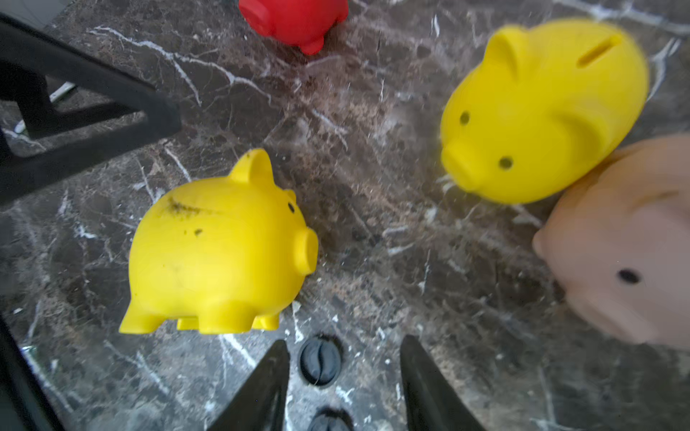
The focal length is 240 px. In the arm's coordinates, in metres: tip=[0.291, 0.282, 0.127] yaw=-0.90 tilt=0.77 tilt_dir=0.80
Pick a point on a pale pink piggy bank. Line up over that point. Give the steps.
Pale pink piggy bank: pixel (612, 243)
Spot straight below the gripper: (360, 322)
Gap right in the image ≈ 0.139 m
Gap up in the image ≈ 0.047 m
Image right, in the arm's axes = (cos(yaw), sin(yaw)) = (cos(-0.90), sin(-0.90)) = (0.622, -0.783)
Image up, in the arm's axes = (-sin(yaw), cos(yaw)) = (0.783, 0.622)
Move = gap right * image right + gap up * image up = 0.139 * (0.622, -0.783) + 0.047 * (0.783, 0.622) = (0.123, -0.080) m
Target = tip + move = (0.291, 0.282) + (0.123, -0.080) = (0.414, 0.202) m
Length of the move = sqrt(0.123^2 + (-0.080)^2) = 0.147 m
Lined up before the move (within 0.02 m)? 0.147 >= 0.02, so no
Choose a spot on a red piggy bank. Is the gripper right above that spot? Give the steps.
Red piggy bank: pixel (295, 21)
Spot straight below the gripper: (360, 322)
Gap right in the image ≈ -0.056 m
Gap up in the image ≈ 0.250 m
Image right, in the arm's axes = (cos(yaw), sin(yaw)) = (cos(-0.90), sin(-0.90)) = (0.622, -0.783)
Image up, in the arm's axes = (-sin(yaw), cos(yaw)) = (0.783, 0.622)
Move = gap right * image right + gap up * image up = -0.056 * (0.622, -0.783) + 0.250 * (0.783, 0.622) = (0.161, 0.199) m
Target = tip + move = (0.291, 0.282) + (0.161, 0.199) = (0.452, 0.481) m
Length of the move = sqrt(0.161^2 + 0.199^2) = 0.256 m
Lined up (within 0.02 m)? 0.256 >= 0.02, so no
